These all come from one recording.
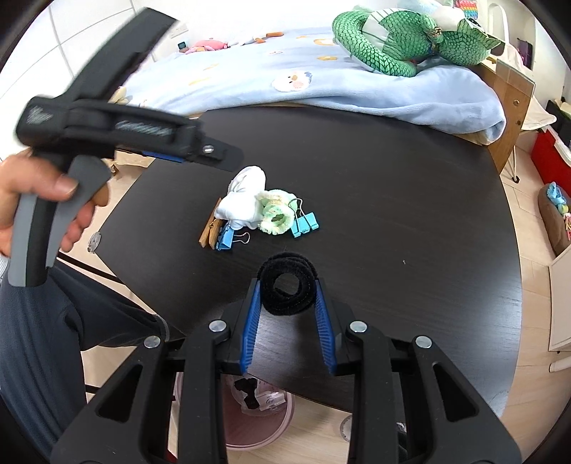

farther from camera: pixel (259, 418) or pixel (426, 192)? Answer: pixel (259, 418)
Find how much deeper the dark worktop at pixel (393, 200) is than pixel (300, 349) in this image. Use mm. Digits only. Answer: 60
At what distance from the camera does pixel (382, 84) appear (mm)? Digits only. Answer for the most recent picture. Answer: 289
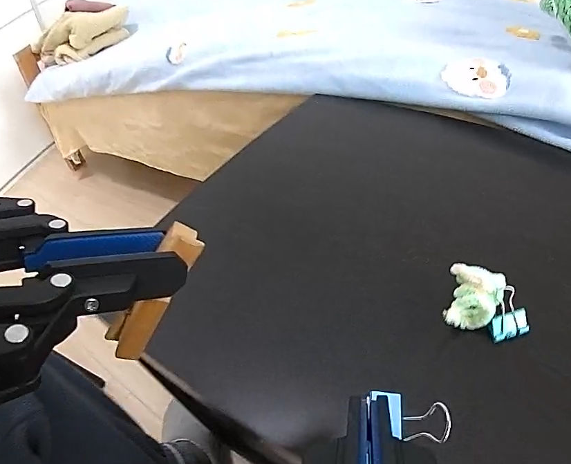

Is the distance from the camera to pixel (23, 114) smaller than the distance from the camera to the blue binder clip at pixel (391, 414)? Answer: no
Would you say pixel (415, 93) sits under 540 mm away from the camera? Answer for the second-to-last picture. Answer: yes
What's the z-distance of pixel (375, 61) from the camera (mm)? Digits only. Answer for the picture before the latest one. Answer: 293
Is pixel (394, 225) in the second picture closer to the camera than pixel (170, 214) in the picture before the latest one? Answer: no
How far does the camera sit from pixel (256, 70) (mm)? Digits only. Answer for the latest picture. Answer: 623
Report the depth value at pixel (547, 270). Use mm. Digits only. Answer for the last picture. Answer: 271
